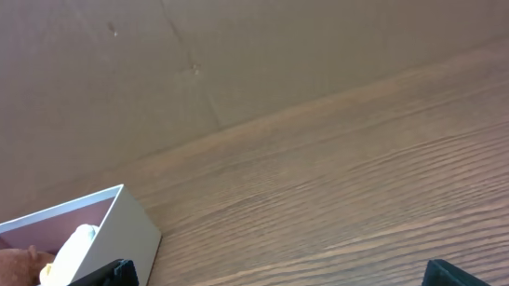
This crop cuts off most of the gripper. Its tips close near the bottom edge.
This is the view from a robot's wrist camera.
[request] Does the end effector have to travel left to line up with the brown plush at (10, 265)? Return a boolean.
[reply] true
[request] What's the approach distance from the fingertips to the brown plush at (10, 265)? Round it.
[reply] In the gripper's forward direction, the gap from the tips to the brown plush at (10, 265) measures 18 centimetres.
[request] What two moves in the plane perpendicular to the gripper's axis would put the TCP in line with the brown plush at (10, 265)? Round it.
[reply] The alignment correction needed for the brown plush at (10, 265) in the gripper frame is 29 centimetres left and 16 centimetres down.
